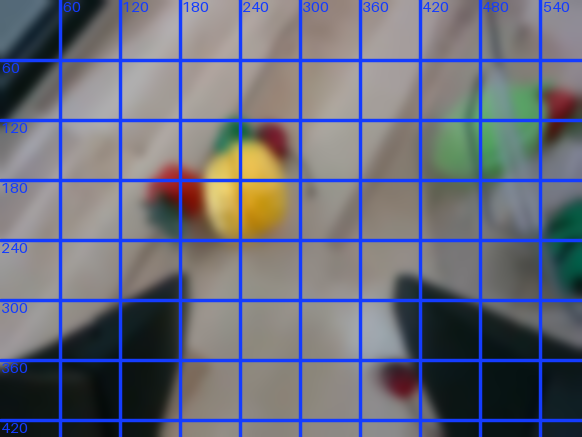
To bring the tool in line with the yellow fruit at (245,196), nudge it left.
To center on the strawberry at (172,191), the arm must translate left.
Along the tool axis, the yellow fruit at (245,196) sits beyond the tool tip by ten centimetres.
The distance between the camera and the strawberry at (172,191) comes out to twenty-three centimetres.
